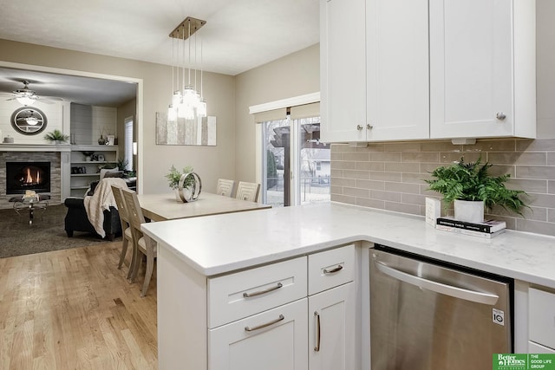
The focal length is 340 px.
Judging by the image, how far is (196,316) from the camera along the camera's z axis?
1.18 meters

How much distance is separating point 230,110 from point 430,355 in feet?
16.1

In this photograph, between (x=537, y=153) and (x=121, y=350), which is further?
(x=121, y=350)

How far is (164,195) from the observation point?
13.7 ft

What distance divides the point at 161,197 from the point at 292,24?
7.79ft

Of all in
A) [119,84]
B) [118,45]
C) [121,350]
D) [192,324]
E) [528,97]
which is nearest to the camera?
[192,324]

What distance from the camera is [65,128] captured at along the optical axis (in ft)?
28.2

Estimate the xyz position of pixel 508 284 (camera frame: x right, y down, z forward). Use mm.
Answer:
(743, 320, 1095)

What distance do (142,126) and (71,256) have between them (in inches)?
75.2

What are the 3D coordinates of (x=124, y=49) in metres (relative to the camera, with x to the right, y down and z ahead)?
(-1.92, -1.70, 4.28)

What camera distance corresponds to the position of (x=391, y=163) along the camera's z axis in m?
2.11

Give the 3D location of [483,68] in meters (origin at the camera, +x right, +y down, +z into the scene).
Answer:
(0.85, -0.48, 1.41)

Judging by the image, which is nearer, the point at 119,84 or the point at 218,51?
the point at 218,51

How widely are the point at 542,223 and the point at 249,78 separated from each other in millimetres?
4485

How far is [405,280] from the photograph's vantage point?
1355 millimetres

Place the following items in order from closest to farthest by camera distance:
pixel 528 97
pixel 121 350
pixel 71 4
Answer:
pixel 528 97
pixel 121 350
pixel 71 4

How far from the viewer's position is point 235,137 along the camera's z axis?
566 centimetres

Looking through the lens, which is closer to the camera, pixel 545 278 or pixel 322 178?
pixel 545 278

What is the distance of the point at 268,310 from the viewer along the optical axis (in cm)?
122

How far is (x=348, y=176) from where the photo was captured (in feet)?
7.89

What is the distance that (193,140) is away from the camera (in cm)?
525

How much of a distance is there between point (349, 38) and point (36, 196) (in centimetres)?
667

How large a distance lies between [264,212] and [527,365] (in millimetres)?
1418
